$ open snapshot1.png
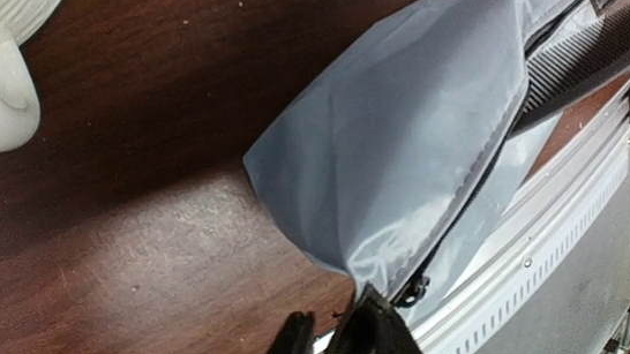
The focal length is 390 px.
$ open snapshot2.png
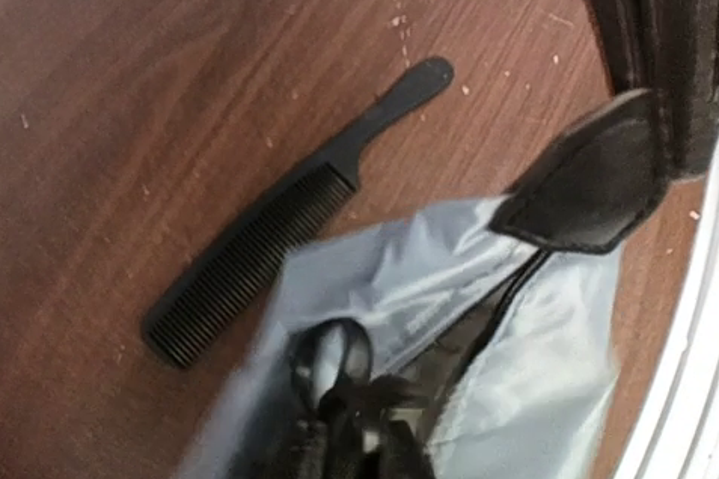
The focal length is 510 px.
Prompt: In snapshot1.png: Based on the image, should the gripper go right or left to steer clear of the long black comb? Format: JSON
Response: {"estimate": "left"}

